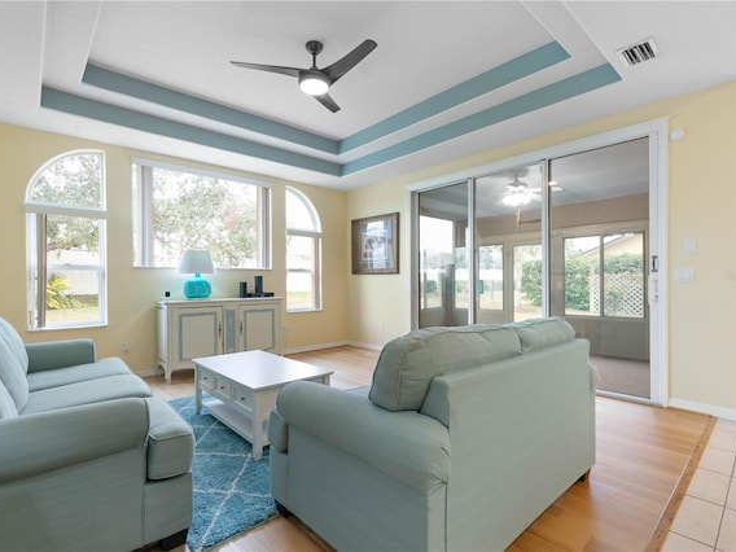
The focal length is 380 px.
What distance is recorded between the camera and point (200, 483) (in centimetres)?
195

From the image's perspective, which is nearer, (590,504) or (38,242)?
(590,504)

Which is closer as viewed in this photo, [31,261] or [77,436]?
[77,436]

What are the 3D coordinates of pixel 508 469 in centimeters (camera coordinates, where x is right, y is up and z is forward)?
(51, -71, 143)

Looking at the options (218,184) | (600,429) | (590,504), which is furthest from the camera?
(218,184)

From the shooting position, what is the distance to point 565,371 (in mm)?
1778

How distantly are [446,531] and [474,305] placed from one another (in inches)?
141

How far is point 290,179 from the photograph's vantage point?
5393 millimetres

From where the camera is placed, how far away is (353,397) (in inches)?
55.4

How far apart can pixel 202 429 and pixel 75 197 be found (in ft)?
9.40

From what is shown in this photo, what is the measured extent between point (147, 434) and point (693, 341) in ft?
12.4

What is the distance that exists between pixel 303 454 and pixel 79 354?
2.14m

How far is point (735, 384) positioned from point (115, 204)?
5.70 m

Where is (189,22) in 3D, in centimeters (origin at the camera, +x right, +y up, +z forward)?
(-121, 172, 257)

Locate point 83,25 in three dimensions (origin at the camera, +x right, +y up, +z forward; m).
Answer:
(-1.75, 1.54, 2.32)

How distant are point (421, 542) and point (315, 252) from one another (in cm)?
502

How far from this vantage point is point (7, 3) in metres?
1.96

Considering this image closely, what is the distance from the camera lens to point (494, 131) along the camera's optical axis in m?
3.78

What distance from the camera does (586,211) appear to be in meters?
3.65

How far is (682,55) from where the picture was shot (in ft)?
8.36

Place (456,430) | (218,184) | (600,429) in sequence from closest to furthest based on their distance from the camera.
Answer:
1. (456,430)
2. (600,429)
3. (218,184)

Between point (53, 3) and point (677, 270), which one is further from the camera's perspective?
point (677, 270)

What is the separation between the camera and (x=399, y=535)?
1.16 metres
